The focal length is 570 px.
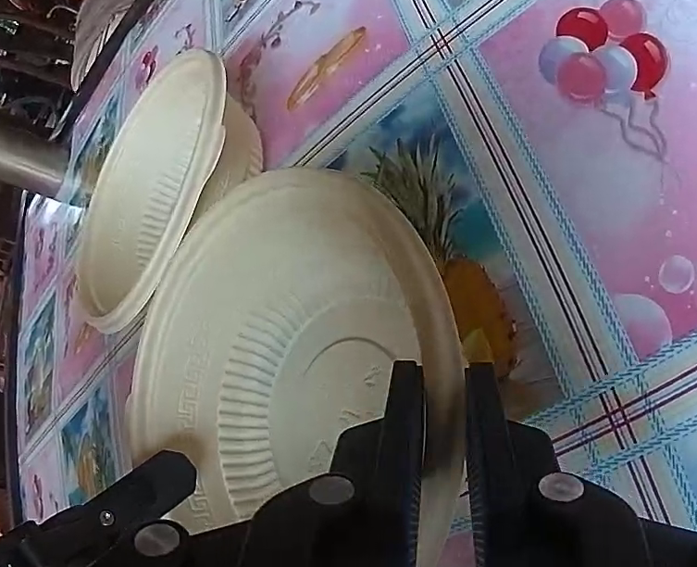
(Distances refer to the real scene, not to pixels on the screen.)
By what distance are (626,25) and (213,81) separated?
0.166m

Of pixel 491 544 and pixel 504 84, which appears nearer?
pixel 491 544

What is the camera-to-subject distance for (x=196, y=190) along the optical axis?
0.690ft

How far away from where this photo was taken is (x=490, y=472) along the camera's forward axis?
0.086m

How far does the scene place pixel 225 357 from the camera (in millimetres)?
215

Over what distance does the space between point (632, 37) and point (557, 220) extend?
2.48 inches

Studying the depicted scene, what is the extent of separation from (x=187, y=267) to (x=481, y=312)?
0.104m

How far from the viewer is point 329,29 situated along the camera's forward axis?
263mm

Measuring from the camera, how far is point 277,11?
1.025 feet

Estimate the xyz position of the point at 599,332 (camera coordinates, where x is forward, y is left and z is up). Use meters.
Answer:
(0.141, -0.066, -0.014)

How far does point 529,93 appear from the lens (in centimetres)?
17.1

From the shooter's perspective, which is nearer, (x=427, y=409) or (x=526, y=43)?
(x=427, y=409)

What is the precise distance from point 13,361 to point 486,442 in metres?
0.698

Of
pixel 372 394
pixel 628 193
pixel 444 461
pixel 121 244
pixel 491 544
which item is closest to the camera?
pixel 491 544

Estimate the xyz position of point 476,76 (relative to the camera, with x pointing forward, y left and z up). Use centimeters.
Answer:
(18.9, -4.4, 7.3)

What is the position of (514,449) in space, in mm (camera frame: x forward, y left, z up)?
(91, -27, -29)

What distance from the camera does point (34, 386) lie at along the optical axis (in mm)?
524

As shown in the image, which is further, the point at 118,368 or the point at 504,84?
the point at 118,368

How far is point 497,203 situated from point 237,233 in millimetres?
87

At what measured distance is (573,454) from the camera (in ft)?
0.457

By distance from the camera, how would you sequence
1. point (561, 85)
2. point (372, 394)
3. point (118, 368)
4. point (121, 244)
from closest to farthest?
1. point (561, 85)
2. point (372, 394)
3. point (121, 244)
4. point (118, 368)

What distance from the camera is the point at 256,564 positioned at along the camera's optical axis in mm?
69

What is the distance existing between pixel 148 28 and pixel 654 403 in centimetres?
52.9
